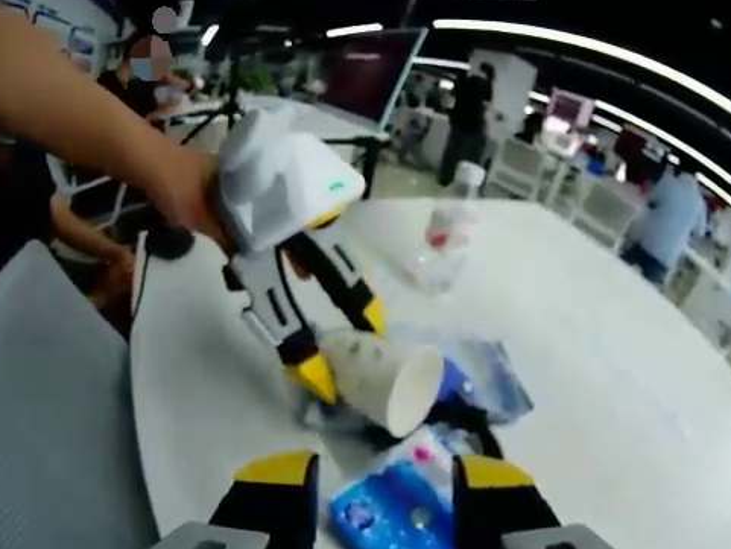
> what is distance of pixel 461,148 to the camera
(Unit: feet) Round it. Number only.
11
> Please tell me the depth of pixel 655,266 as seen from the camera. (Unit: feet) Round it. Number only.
6
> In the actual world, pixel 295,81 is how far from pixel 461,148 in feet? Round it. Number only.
11
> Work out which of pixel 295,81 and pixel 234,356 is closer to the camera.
pixel 234,356
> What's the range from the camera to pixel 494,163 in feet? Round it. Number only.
9
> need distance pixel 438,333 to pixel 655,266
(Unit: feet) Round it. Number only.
9
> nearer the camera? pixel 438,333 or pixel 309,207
pixel 309,207
